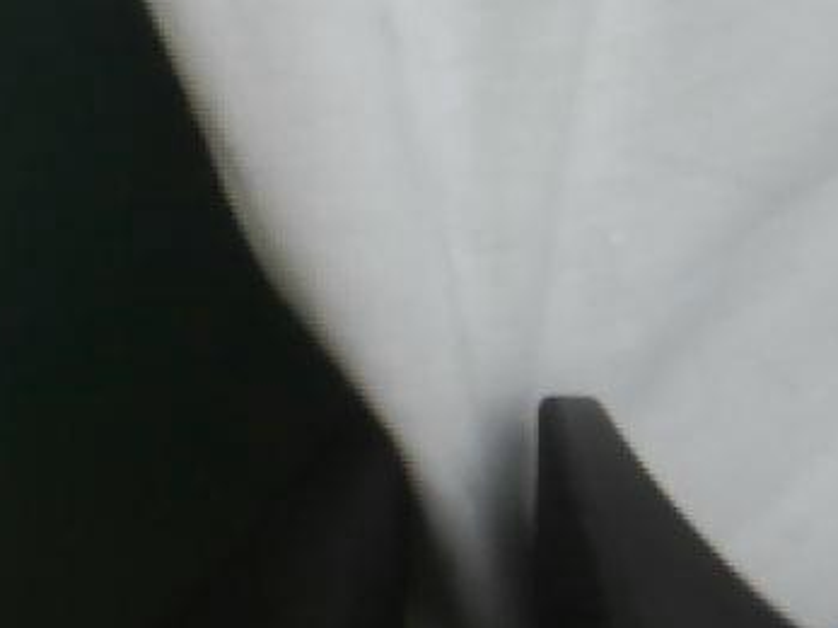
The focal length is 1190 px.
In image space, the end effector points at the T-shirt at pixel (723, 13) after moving up.
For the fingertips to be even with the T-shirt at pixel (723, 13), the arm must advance 5 cm.
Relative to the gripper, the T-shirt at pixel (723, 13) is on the right.
